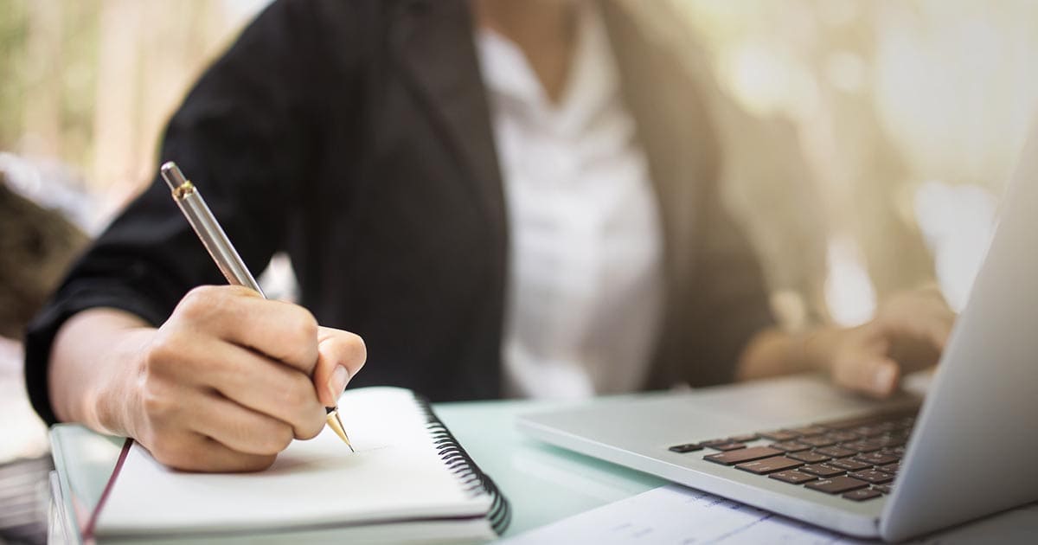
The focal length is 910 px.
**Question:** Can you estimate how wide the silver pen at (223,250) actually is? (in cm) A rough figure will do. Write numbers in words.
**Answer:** one centimetre

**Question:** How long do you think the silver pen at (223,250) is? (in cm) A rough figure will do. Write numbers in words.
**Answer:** thirteen centimetres

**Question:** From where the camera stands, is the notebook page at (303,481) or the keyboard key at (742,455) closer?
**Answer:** the notebook page

